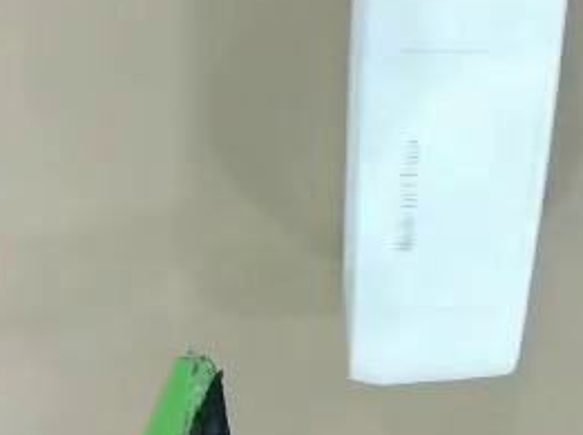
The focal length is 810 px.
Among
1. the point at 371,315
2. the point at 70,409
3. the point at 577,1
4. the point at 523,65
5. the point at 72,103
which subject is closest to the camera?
the point at 523,65

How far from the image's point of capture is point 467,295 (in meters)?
0.208

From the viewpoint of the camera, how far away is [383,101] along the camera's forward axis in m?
0.188

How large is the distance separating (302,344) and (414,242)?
112mm

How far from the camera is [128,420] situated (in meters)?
0.321

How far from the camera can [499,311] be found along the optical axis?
21.1 centimetres

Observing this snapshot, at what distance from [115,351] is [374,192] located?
15.2 cm

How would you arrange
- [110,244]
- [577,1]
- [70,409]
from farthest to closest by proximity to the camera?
[70,409], [110,244], [577,1]

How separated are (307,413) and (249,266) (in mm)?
70

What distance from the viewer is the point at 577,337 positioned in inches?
11.76

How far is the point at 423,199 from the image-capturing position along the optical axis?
197mm

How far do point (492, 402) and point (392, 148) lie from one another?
0.162m

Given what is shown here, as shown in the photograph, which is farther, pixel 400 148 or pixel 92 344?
pixel 92 344

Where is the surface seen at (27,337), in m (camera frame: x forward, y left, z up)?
(0.305, 0.104, -0.047)

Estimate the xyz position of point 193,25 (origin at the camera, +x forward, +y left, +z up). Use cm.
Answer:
(25.2, 3.2, 6.0)

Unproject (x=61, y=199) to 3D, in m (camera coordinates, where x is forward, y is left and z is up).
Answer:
(0.279, 0.082, 0.006)

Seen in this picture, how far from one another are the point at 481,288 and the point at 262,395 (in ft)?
0.433

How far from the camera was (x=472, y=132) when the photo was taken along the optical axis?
0.189m

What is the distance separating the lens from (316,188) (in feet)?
0.900

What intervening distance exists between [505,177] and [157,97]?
0.122 meters

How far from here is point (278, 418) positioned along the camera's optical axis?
317 millimetres

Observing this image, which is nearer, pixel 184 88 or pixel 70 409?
pixel 184 88

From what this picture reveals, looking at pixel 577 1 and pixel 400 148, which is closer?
pixel 400 148
